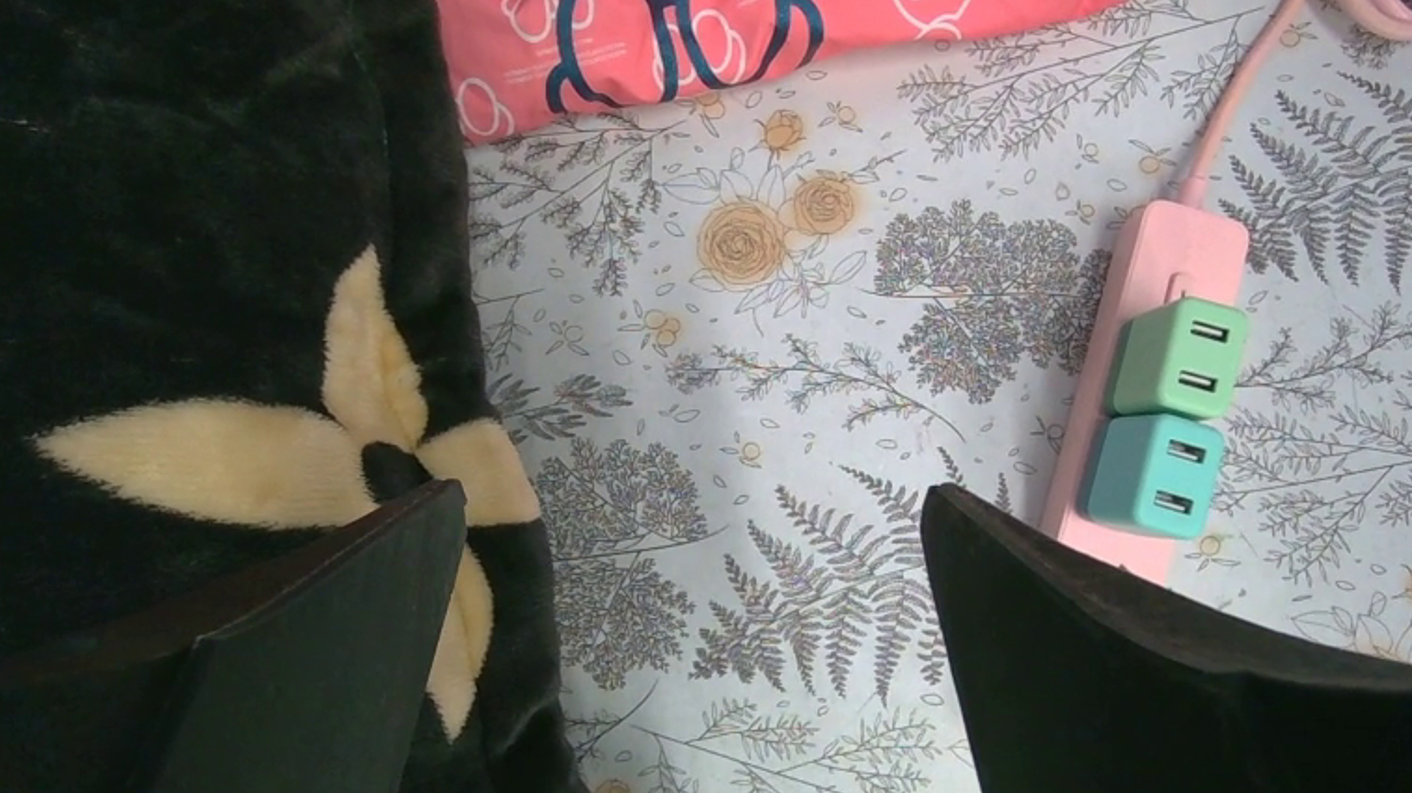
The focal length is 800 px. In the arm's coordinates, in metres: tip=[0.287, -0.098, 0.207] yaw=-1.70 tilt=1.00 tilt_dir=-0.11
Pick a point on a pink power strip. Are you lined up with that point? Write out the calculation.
Pink power strip: at (1181, 246)
Where the gripper would land if it went straight down: (717, 498)
Gap right in the image ~ 0.190 m
Gap up in the image ~ 0.101 m
Image right, in the arm's axes = (cos(yaw), sin(yaw)) = (cos(-1.70), sin(-1.70)) = (-0.129, -0.992)
Image up, in the arm's axes = (-sin(yaw), cos(yaw)) = (0.992, -0.129)
Move = gap right * image right + gap up * image up = 0.190 * (-0.129, -0.992) + 0.101 * (0.992, -0.129) = (0.076, -0.202) m
Goal = tip + move = (0.287, -0.098) + (0.076, -0.202) = (0.363, -0.300) m
Distance to move = sqrt(0.076**2 + (-0.202)**2) = 0.216 m
Lined up (within 0.02 m)? 0.216 >= 0.02, so no
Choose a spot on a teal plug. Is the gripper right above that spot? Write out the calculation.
Teal plug: at (1154, 466)
Where the gripper would land if it went straight down: (717, 498)
Gap right in the image ~ 0.149 m
Gap up in the image ~ 0.011 m
Image right, in the arm's axes = (cos(yaw), sin(yaw)) = (cos(-1.70), sin(-1.70)) = (-0.129, -0.992)
Image up, in the arm's axes = (-sin(yaw), cos(yaw)) = (0.992, -0.129)
Move = gap right * image right + gap up * image up = 0.149 * (-0.129, -0.992) + 0.011 * (0.992, -0.129) = (-0.008, -0.149) m
Goal = tip + move = (0.287, -0.098) + (-0.008, -0.149) = (0.279, -0.247) m
Distance to move = sqrt((-0.008)**2 + (-0.149)**2) = 0.149 m
Lined up (within 0.02 m)? 0.149 >= 0.02, so no
